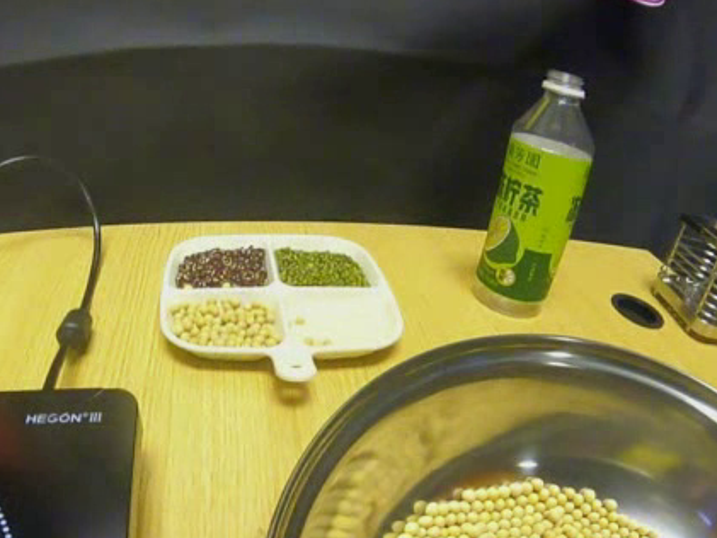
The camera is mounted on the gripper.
lens-to-steel pot located at column 378, row 458 distance - 0.18 m
pixel of the green bottle - column 535, row 203
